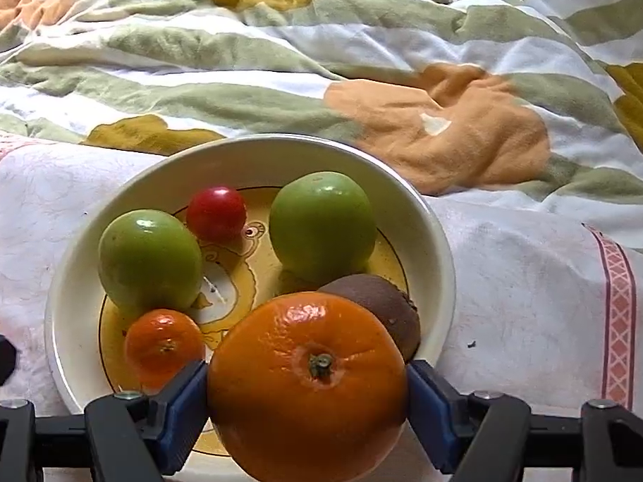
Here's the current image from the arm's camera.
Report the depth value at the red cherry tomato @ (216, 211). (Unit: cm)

~27.8cm

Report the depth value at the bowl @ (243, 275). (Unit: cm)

~27.7cm

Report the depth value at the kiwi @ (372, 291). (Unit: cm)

~21.8cm

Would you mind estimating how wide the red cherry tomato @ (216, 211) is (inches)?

~1.3in

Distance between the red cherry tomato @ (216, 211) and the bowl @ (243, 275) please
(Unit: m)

~0.037m

